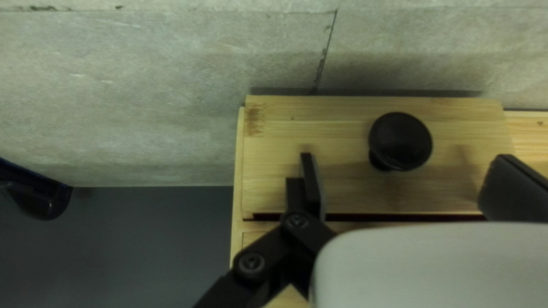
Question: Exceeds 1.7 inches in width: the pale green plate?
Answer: This photo doesn't show any pale green plate.

